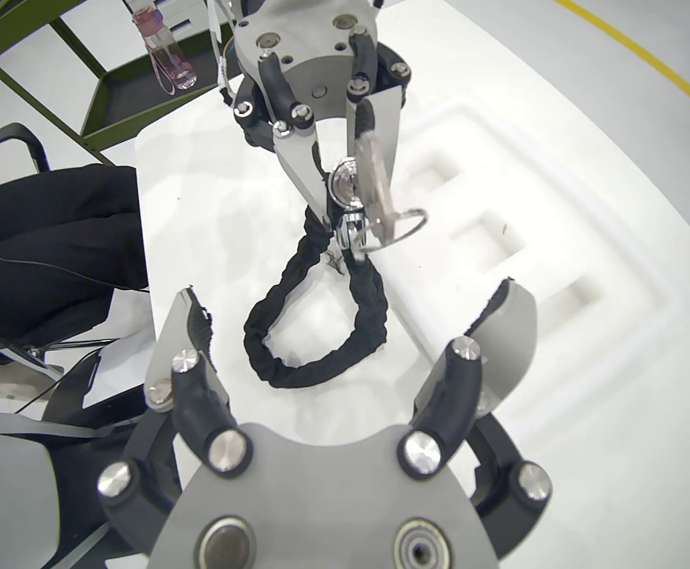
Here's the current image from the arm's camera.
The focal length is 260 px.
quick q: the point at (x=333, y=257) under 10 centimetres from the cam? Return a boolean. false
What's the depth of the chrome lock seen at (x=343, y=185) in this frame in centimetres? approximately 9.8 centimetres
Find the distance between the point at (x=250, y=218) and the camera. Give it in centimetres. approximately 33.8 centimetres
What is the distance between the camera and the point at (x=319, y=40) in centimetres? approximately 11.7 centimetres
What's nearer the camera in this picture, the point at (x=208, y=429) or the point at (x=155, y=271)? the point at (x=208, y=429)
Distance between the chrome lock seen at (x=343, y=185) and the point at (x=155, y=271) please
Give it in centimetres. approximately 34.8 centimetres
